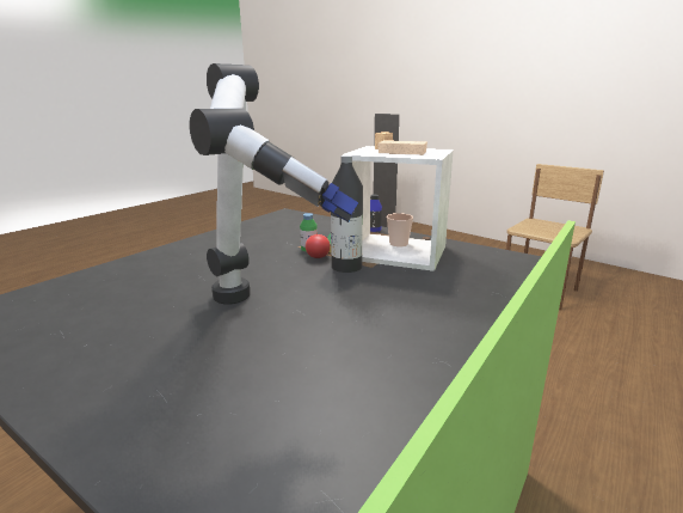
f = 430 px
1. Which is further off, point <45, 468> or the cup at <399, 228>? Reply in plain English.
In terms of distance to the camera, between point <45, 468> and the cup at <399, 228> the larger belongs to the cup at <399, 228>.
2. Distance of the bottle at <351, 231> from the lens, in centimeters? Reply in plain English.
Measured from the camera, the bottle at <351, 231> is 113.9 cm away.
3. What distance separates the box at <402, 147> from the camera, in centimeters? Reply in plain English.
The picture puts the box at <402, 147> at a depth of 116.4 cm.
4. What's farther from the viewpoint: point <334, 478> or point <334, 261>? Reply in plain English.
Of the pair point <334, 478> and point <334, 261>, the one farther out is point <334, 261>.
